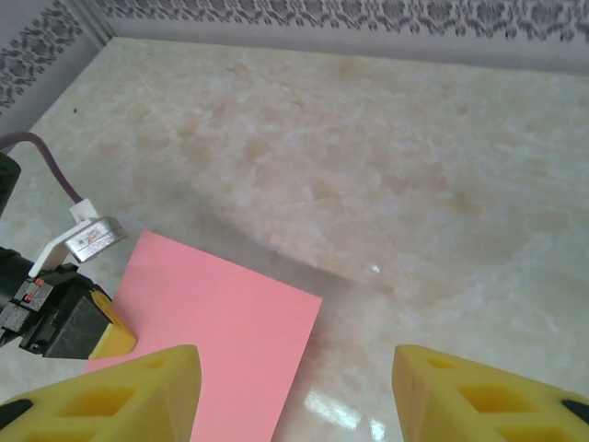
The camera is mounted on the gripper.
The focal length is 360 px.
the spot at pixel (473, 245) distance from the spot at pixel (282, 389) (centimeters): 24.2
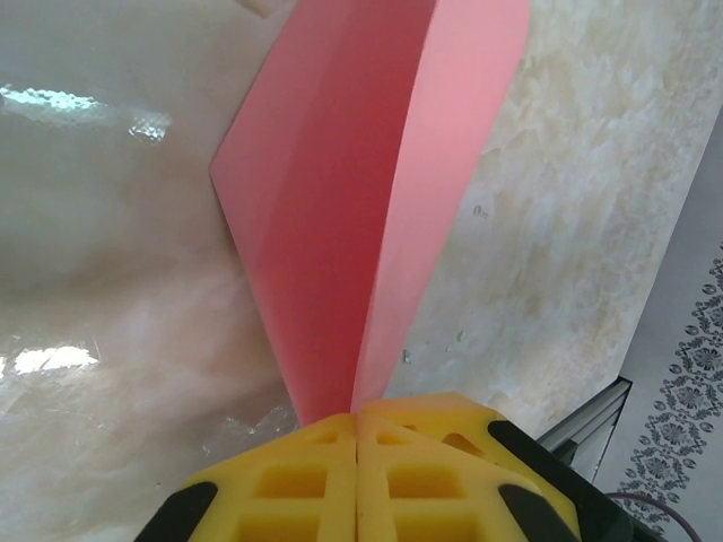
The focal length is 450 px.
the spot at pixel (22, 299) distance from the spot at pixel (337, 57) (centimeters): 9.2
